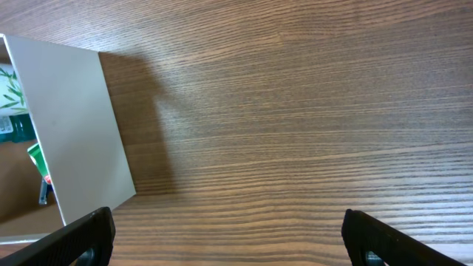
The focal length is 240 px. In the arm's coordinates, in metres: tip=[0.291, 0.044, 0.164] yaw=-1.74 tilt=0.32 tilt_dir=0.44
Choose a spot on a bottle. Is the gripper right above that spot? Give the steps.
Bottle: at (17, 130)
Going straight down, the gripper lands at: (264, 137)
Offset right in the image ≈ -0.296 m
Offset up in the image ≈ 0.001 m
Image right, in the arm's axes = (cos(yaw), sin(yaw)) = (cos(-1.74), sin(-1.74)) = (-0.168, -0.986)
Image up, in the arm's axes = (-sin(yaw), cos(yaw)) = (0.986, -0.168)
Move = offset right × image right + offset up × image up = -0.296 × (-0.168, -0.986) + 0.001 × (0.986, -0.168) = (0.051, 0.292) m
New position = tip + move = (0.291, 0.044) + (0.051, 0.292) = (0.342, 0.336) m
Distance to move = √(0.051² + 0.292²) = 0.296 m
Lined up (within 0.02 m)? 0.296 ≥ 0.02, so no
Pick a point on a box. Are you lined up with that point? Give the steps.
Box: at (58, 69)
Going straight down, the gripper lands at: (264, 137)
Offset right in the image ≈ -0.198 m
Offset up in the image ≈ 0.070 m
Image right, in the arm's axes = (cos(yaw), sin(yaw)) = (cos(-1.74), sin(-1.74)) = (-0.168, -0.986)
Image up, in the arm's axes = (-sin(yaw), cos(yaw)) = (0.986, -0.168)
Move = offset right × image right + offset up × image up = -0.198 × (-0.168, -0.986) + 0.070 × (0.986, -0.168) = (0.102, 0.183) m
New position = tip + move = (0.291, 0.044) + (0.102, 0.183) = (0.393, 0.227) m
Distance to move = √(0.102² + 0.183²) = 0.210 m
Lined up (within 0.02 m)? 0.210 ≥ 0.02, so no
